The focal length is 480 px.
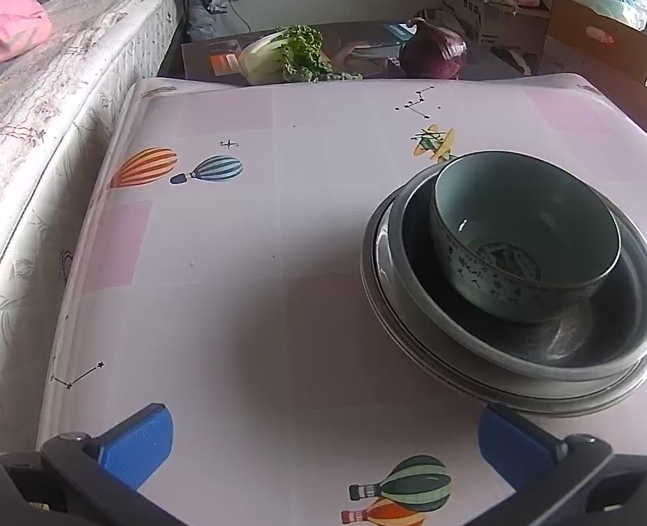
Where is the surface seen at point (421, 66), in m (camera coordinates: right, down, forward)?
(0.139, -0.283, 0.632)

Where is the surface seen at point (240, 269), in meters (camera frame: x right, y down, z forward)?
(-0.056, 0.004, 0.319)

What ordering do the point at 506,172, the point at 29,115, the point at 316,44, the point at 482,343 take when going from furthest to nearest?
the point at 316,44
the point at 29,115
the point at 506,172
the point at 482,343

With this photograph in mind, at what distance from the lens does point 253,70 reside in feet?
2.01

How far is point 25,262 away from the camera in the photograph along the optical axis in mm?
408

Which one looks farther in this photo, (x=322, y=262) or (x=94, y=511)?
(x=322, y=262)

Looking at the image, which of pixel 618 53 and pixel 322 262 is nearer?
pixel 322 262

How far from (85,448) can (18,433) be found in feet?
1.14

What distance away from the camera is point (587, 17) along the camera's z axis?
34.68 inches

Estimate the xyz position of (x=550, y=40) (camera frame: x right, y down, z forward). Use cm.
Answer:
(57.7, -58.2, 102.8)

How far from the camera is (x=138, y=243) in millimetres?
341

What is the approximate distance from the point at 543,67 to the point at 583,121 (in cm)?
76.5

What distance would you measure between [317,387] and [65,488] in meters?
0.19

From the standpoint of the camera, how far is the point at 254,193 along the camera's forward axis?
0.38m

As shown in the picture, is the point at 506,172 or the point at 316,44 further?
the point at 316,44

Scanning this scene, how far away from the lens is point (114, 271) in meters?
0.32

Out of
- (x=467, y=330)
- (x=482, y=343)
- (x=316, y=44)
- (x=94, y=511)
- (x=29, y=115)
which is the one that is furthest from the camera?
(x=316, y=44)

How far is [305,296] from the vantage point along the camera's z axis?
0.30 m

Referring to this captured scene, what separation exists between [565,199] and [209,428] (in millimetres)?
258

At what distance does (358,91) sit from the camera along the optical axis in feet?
1.69

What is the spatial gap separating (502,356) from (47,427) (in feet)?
0.86

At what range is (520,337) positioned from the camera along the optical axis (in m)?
0.24

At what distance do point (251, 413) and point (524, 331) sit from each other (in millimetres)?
157
